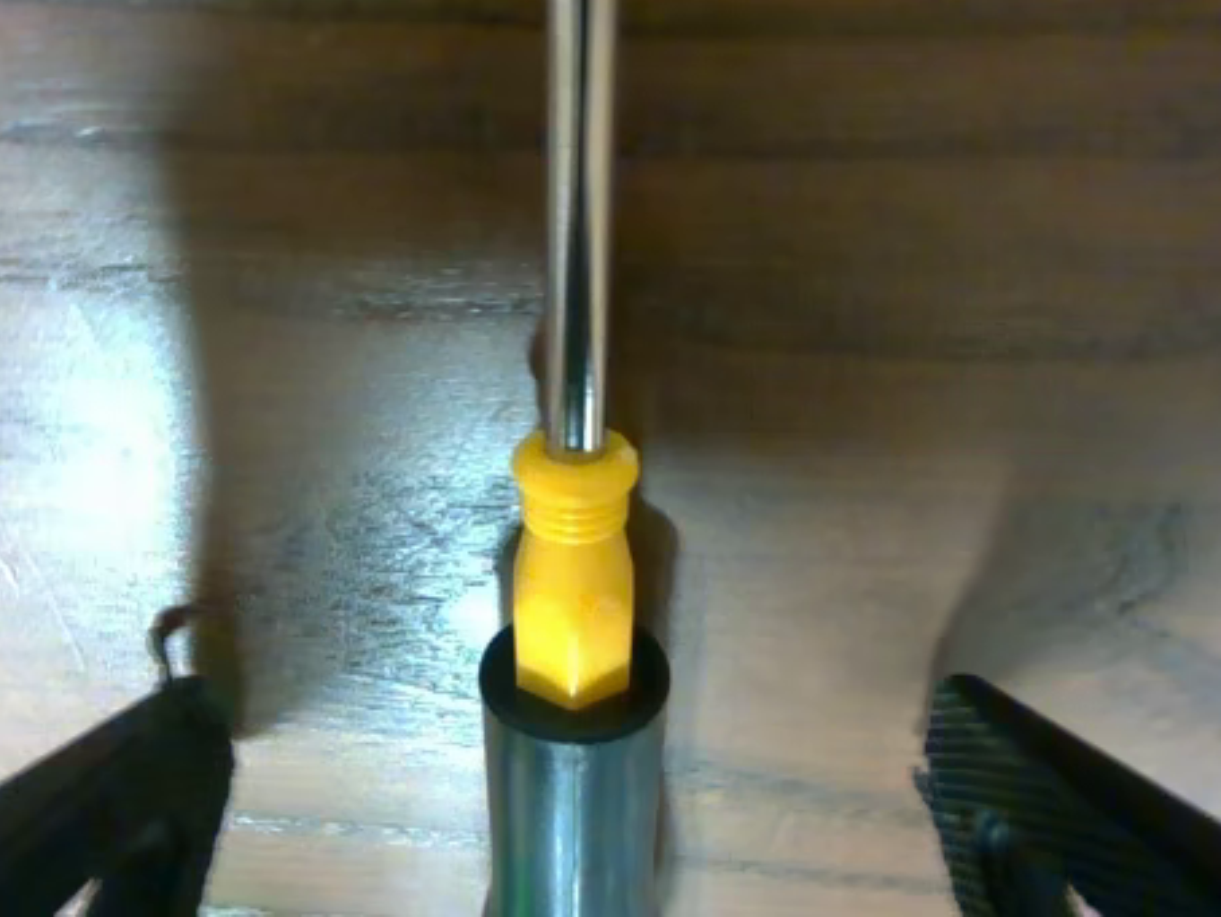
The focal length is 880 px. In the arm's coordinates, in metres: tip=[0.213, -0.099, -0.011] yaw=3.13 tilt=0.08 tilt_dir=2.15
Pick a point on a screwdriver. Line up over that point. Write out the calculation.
Screwdriver: pixel (576, 555)
Where the gripper would land: (568, 749)
Offset right in the picture ≈ 0.001 m
Offset up in the picture ≈ 0.032 m
Picture right, in the arm's axes = (cos(yaw), sin(yaw)) = (cos(3.13), sin(3.13)) = (-1.000, 0.012)
Picture up, in the arm's axes = (-sin(yaw), cos(yaw)) = (-0.012, -1.000)
Move = offset right × picture right + offset up × picture up = 0.001 × (-1.000, 0.012) + 0.032 × (-0.012, -1.000) = (-0.001, -0.032) m
Target = tip + move = (0.213, -0.099) + (-0.001, -0.032) = (0.212, -0.131) m
Distance to move = √((-0.001)² + (-0.032)²) = 0.032 m
Lined up already (within 0.02 m)? 0.032 ≥ 0.02, so no
